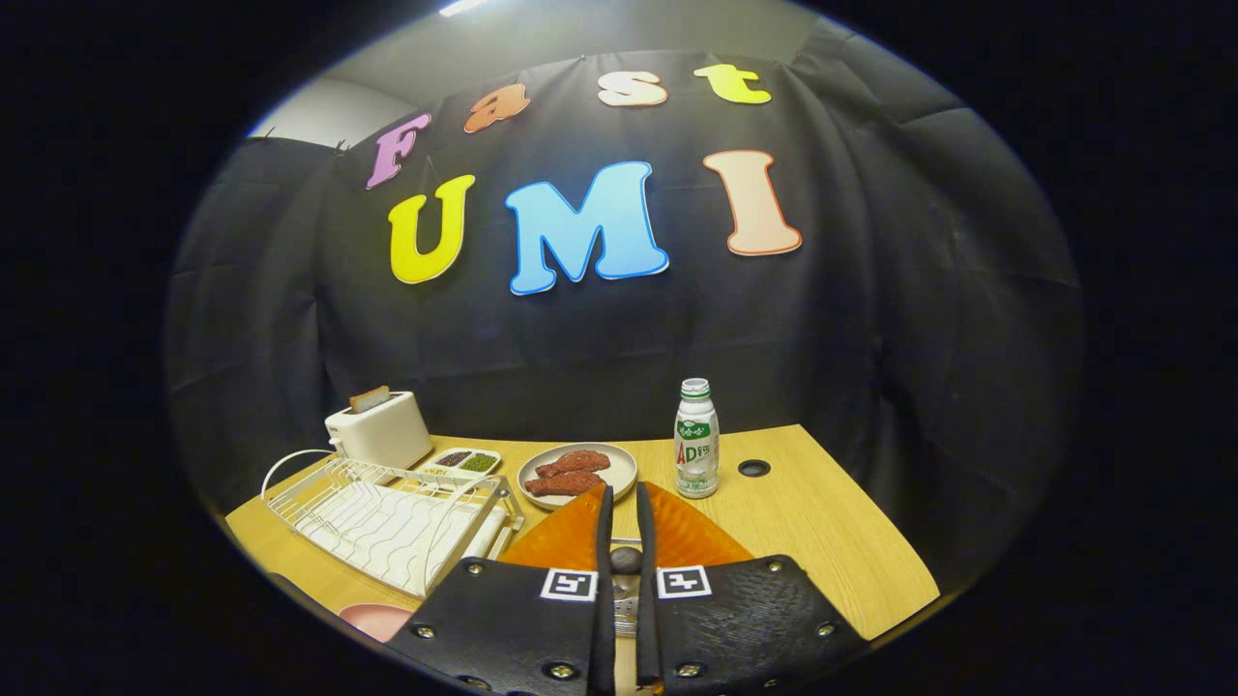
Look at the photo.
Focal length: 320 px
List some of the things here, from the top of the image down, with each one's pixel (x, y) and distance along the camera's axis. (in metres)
colorful letter: [614, 205], 0.554 m
colorful letter: [761, 228], 0.528 m
colorful letter: [408, 265], 0.619 m
white green bottle: [696, 424], 0.363 m
white toaster: [394, 434], 0.473 m
reddish brown sausage: [587, 460], 0.506 m
round white plate: [620, 476], 0.465 m
reddish brown sausage: [574, 482], 0.439 m

